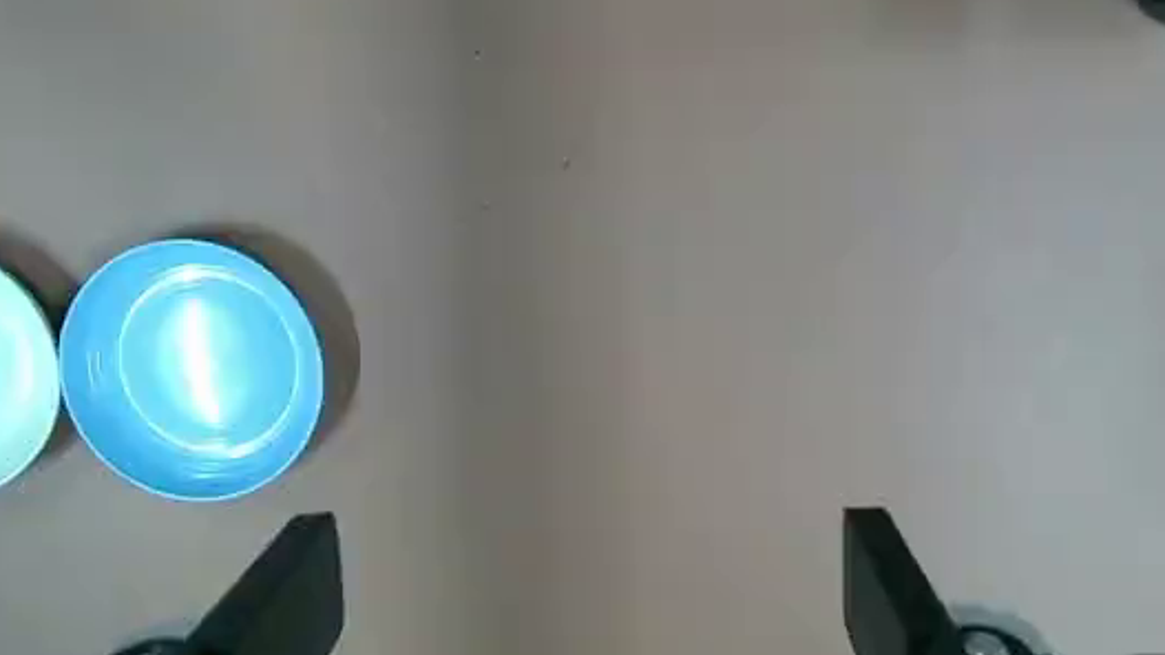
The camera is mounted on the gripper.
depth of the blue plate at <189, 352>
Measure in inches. 25.5 inches.
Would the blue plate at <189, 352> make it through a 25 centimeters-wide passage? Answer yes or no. Yes.
